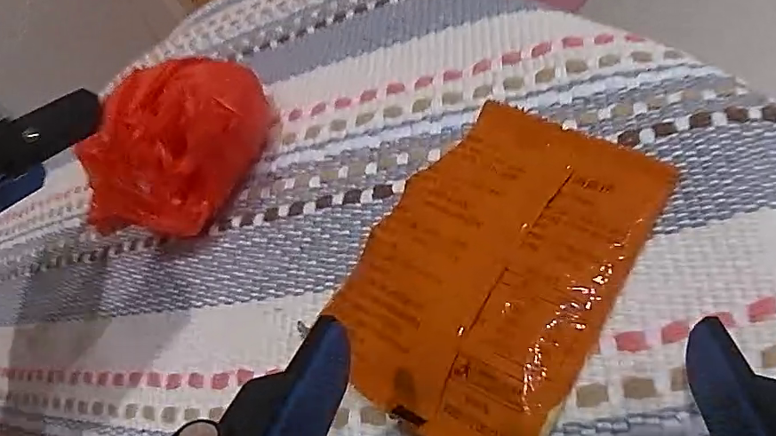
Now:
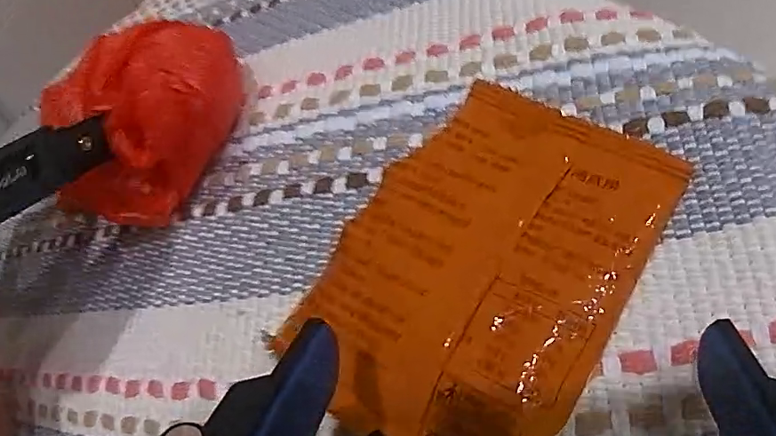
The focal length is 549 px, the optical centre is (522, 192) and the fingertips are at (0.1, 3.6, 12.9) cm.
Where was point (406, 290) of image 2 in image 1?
[426, 283]
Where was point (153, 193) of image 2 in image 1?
[188, 207]
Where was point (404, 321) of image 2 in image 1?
[424, 309]
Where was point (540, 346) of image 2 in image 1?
[544, 328]
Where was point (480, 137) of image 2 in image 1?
[491, 150]
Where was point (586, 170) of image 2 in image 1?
[585, 176]
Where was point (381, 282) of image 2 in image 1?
[404, 277]
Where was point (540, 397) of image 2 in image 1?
[544, 371]
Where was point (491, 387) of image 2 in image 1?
[501, 363]
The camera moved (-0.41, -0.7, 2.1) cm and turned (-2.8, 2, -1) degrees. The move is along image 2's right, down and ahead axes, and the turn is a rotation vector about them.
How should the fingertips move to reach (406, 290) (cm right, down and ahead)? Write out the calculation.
In image 1: (426, 283)
Lens distortion: small
Without the rotation = (426, 283) rotated by (2.8, -2, 1) degrees = (405, 254)
Parallax in y = 254 - 290 = -36 px
Pixels from centre = 254 - 192 = 62 px
Depth = (focal length * move down - pixels from centre * move ahead) / parallax = (549 * (-0.7) - 62 * 2.1) / (-36) = (-384.3 - 130.2) / (-36) = -514.5 / (-36) = 14.3 cm
Right of the camera = (x - centre x) * depth / focal length = (406 - 522) * 14.3 / 549 = -3.0 cm
Down from the camera = (y - centre y) * depth / focal length = (290 - 192) * 14.3 / 549 = 2.6 cm
Offset = (right, down, depth) - fingertips = (-3.0, 2.6, 14.3) - (0.1, 3.6, 12.9) = (-3.1, -1.0, 1.4) cm
Would the fingertips close on that exact spot? no
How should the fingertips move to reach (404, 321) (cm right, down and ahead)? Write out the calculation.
In image 1: (424, 309)
Lens distortion: small
Without the rotation = (424, 309) rotated by (2.8, -2, 1) degrees = (403, 280)
Parallax in y = 280 - 321 = -41 px
Pixels from centre = 280 - 192 = 88 px
Depth = (focal length * move down - pixels from centre * move ahead) / parallax = (549 * (-0.7) - 88 * 2.1) / (-41) = (-384.3 - 184.8) / (-41) = -569.1 / (-41) = 13.9 cm
Right of the camera ≈ -3.1 cm
Down from the camera ≈ 3.4 cm
Offset = (right, down, depth) - fingertips = (-3.1, 3.4, 13.9) - (0.1, 3.6, 12.9) = (-3.2, -0.2, 1.0) cm
Would the fingertips close on that exact spot? maybe
